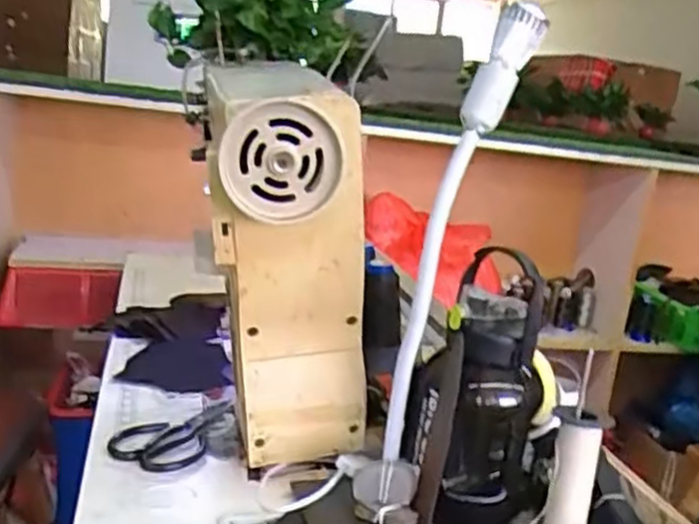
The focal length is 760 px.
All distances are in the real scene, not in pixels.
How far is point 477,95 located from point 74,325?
133.2 centimetres

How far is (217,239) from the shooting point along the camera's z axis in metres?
0.784

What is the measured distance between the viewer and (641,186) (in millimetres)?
2259

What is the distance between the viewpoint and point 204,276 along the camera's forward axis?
1.755m

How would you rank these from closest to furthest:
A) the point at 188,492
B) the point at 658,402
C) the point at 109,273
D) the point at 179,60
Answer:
the point at 188,492, the point at 109,273, the point at 179,60, the point at 658,402

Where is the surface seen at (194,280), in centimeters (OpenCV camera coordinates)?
(-34.9, 4.3, 174.2)

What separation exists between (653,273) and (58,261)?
1849mm

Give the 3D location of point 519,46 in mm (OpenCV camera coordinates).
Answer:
(158, -200, 703)

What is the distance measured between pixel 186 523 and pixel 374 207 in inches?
56.64

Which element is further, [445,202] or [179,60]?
[179,60]

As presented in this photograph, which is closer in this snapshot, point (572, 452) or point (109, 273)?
point (572, 452)

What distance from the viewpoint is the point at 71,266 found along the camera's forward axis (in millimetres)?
1818

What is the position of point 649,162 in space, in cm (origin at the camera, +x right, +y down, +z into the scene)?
(85.8, -28.6, 214.9)

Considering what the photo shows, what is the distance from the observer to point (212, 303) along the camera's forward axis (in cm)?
140.1

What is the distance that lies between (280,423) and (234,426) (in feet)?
0.432

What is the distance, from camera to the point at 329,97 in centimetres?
76.5

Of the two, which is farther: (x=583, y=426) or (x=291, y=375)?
(x=291, y=375)

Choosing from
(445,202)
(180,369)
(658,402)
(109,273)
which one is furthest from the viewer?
(658,402)

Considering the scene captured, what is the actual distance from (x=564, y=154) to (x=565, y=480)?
1.577 m

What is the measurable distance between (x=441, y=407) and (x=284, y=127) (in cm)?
31.1

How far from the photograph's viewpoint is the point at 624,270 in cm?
253.9

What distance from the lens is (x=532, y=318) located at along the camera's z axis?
73.4cm

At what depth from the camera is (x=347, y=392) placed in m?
0.846
